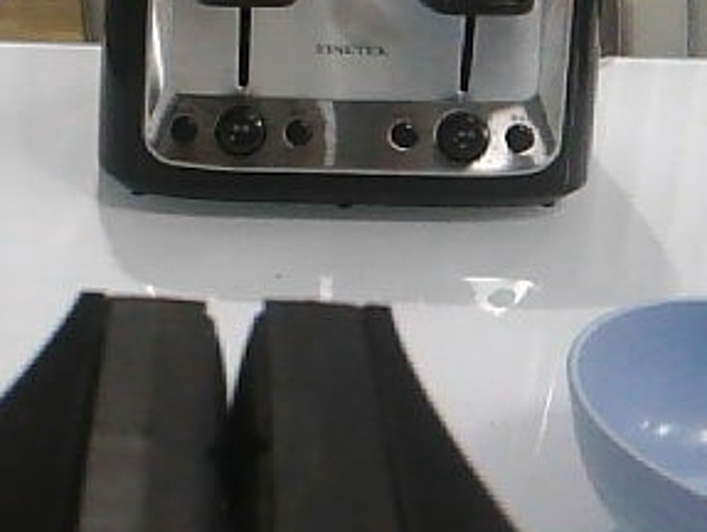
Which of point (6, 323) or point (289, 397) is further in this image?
point (6, 323)

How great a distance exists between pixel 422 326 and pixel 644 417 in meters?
0.122

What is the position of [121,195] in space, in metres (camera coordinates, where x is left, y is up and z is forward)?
(0.128, 0.038, 0.661)

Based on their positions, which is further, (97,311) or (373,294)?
(373,294)

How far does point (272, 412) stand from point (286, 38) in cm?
52.8

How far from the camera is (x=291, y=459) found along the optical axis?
9.2 cm

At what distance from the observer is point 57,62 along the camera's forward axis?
869 mm

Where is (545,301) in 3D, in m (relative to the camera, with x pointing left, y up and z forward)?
(-0.089, -0.016, 0.584)

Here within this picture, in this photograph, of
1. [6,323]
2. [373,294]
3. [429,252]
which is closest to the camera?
[6,323]

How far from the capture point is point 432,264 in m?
0.610

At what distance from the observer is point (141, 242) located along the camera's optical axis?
0.609 meters

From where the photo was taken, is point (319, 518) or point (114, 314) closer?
point (319, 518)

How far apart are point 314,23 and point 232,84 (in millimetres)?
53

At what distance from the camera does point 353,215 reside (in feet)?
2.160

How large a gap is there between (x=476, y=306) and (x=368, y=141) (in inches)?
4.40

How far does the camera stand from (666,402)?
1.519 ft

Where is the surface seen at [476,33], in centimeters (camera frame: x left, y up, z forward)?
(-6.3, 11.9, 61.8)

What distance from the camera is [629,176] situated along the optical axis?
74.0 centimetres

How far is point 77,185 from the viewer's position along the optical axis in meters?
0.668

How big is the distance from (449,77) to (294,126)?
0.085 metres

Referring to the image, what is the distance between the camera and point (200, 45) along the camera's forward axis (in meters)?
0.605

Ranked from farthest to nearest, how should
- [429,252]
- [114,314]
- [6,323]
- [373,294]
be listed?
[429,252]
[373,294]
[6,323]
[114,314]

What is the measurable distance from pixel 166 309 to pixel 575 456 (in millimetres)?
381
